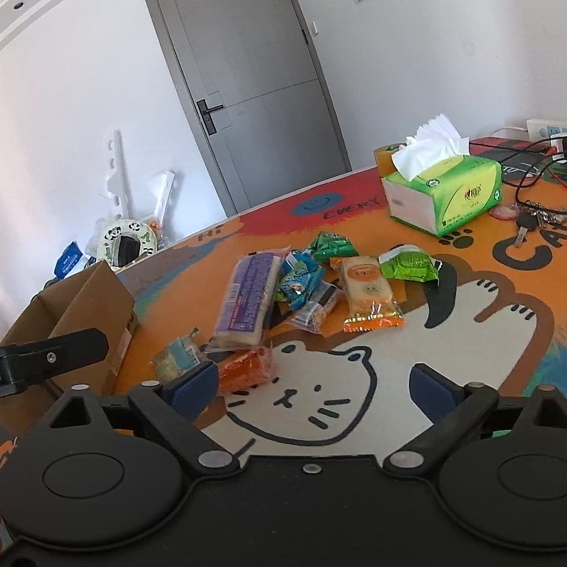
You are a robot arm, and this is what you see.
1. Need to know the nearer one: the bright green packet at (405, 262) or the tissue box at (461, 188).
bright green packet
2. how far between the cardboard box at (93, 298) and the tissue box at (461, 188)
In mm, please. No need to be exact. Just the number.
431
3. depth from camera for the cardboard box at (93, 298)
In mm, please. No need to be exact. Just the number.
308
